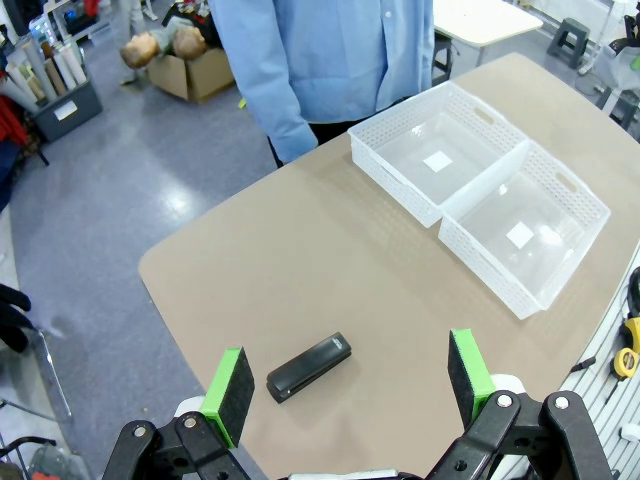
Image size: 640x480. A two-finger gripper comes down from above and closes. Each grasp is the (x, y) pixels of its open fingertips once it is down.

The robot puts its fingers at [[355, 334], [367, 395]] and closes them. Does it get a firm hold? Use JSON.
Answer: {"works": false, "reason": "slips"}

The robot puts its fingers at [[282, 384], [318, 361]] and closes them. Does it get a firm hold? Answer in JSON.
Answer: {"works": false, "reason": "too_narrow"}

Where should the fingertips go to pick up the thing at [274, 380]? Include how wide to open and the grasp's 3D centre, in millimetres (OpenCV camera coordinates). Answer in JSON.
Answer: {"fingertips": [[285, 353], [326, 386]], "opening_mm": 70, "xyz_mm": [-21, 160, 451]}

